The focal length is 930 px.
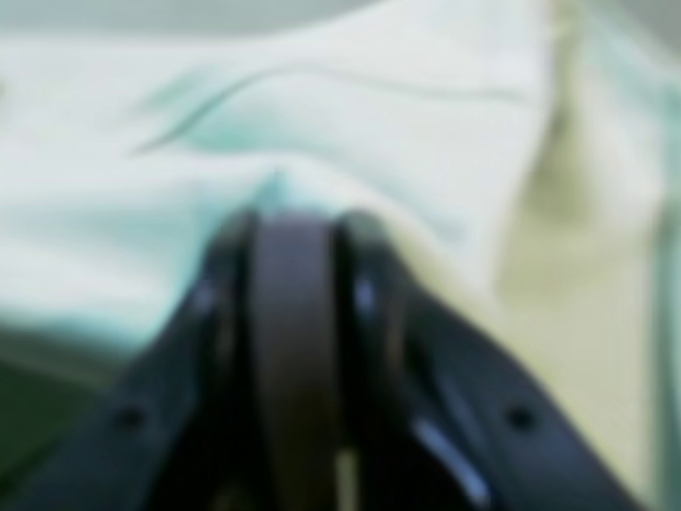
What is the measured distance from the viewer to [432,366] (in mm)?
90

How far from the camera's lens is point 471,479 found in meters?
0.077

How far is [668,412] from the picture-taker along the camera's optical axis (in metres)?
0.208

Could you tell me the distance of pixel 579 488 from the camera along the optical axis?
0.240ft

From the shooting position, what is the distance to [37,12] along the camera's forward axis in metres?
0.276

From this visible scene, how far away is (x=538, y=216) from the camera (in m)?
0.230

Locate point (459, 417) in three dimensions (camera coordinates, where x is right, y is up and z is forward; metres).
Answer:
(0.011, -0.015, 0.083)

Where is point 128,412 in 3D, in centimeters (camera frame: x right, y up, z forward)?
(-1.9, -1.4, 8.3)

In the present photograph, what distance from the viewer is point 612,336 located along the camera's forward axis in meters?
0.218

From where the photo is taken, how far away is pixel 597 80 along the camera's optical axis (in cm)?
24.7

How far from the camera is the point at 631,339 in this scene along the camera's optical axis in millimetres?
217

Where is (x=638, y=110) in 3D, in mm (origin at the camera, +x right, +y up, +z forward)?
(77, 37, 244)
